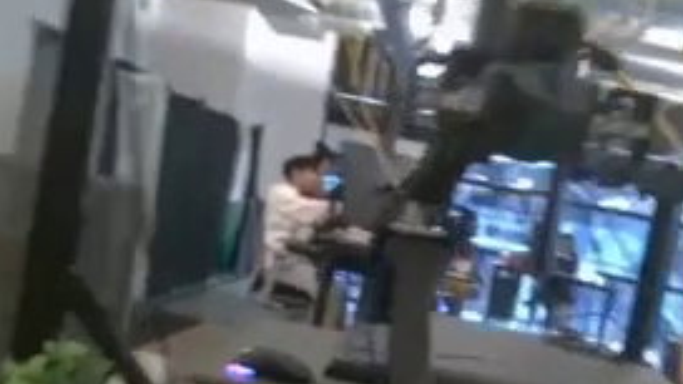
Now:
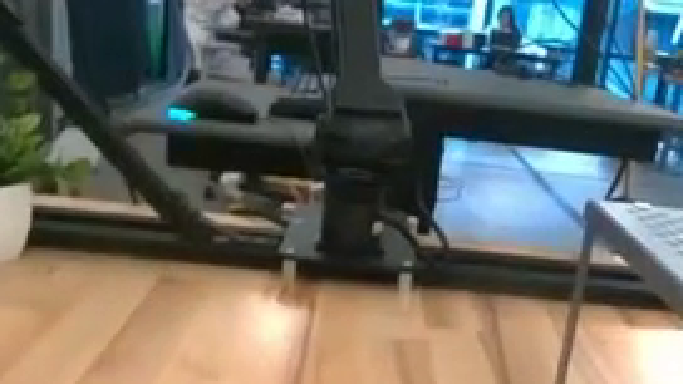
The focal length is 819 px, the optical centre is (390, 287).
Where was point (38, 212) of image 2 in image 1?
out of view
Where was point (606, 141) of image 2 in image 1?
out of view
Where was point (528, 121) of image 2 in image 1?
out of view
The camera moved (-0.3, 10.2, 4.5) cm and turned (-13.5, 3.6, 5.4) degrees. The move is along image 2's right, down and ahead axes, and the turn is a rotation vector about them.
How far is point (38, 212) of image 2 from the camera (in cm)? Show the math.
In image 1: out of view, so can't triangulate
Estimated depth ~ 77.3 cm
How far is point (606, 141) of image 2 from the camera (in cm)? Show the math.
In image 1: out of view, so can't triangulate
Estimated depth ~ 114.1 cm
